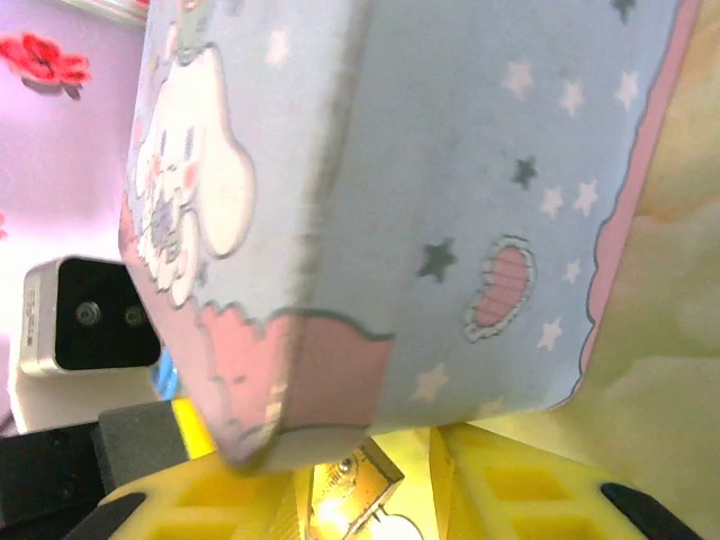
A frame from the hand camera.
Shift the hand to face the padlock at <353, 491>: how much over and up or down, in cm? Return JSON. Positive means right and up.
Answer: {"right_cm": -0.4, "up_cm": -2.5}
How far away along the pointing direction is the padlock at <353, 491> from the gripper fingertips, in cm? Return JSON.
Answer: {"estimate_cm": 0.8}
